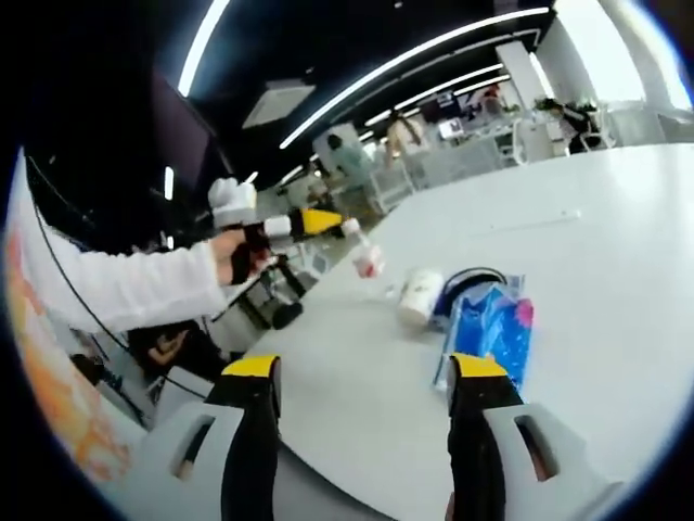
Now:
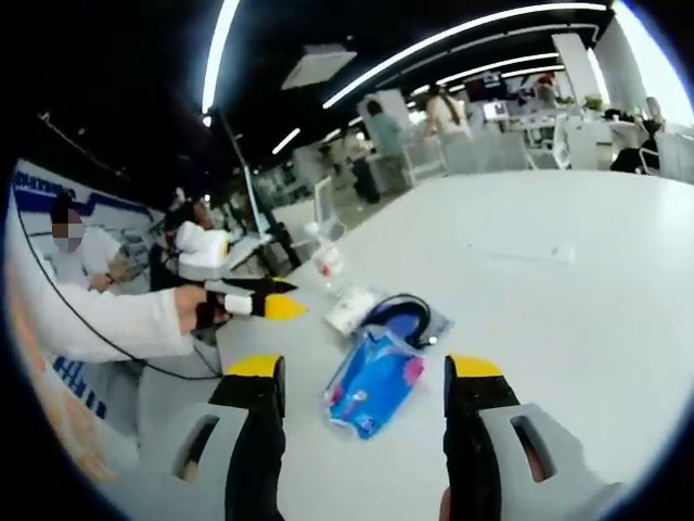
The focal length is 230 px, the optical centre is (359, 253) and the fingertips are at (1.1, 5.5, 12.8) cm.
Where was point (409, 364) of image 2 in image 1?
[519, 309]
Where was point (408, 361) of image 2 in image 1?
[517, 308]
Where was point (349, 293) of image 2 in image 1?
[419, 275]
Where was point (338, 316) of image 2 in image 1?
[418, 299]
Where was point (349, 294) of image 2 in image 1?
[420, 276]
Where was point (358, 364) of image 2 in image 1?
[471, 330]
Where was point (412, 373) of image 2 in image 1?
[526, 317]
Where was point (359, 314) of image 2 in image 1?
[434, 294]
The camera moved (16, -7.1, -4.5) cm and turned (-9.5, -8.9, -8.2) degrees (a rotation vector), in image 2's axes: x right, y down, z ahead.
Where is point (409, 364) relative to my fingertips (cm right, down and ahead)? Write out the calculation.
Same point in image 1: (519, 309)
Lens distortion: too large to triangulate
Depth ≈ 24.9 cm
Right of the camera ≈ 6.0 cm
Down from the camera ≈ 13.3 cm
From the fingertips = (right, down, depth) − fingertips = (6.0, 13.3, 24.9) − (1.1, 5.5, 12.8) = (4.9, 7.8, 12.1) cm
Between the fingers? no
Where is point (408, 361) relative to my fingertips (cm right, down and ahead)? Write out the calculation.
Same point in image 1: (517, 308)
Lens distortion: too large to triangulate
Depth ≈ 25.3 cm
Right of the camera ≈ 5.9 cm
Down from the camera ≈ 13.1 cm
From the fingertips = (right, down, depth) − fingertips = (5.9, 13.1, 25.3) − (1.1, 5.5, 12.8) = (4.8, 7.6, 12.5) cm
Between the fingers? no
